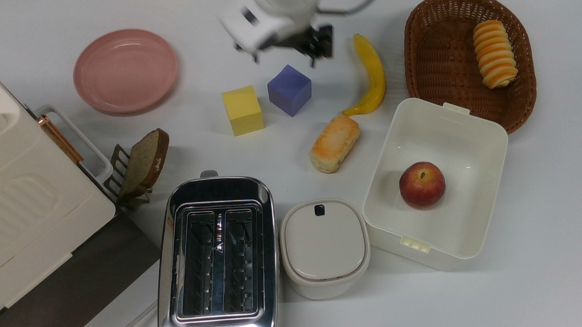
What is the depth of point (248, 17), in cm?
60.0
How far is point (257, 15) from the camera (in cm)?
59.8
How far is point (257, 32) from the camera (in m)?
0.599
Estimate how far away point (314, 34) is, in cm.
71.5
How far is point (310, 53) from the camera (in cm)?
74.5
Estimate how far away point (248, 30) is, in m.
0.599
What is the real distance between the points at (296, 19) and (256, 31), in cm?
5.3
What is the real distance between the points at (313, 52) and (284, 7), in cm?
17.8
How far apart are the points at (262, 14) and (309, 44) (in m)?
0.158
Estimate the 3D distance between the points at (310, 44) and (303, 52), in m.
0.016
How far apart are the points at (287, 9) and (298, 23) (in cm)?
4.1
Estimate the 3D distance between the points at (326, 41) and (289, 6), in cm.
14.3
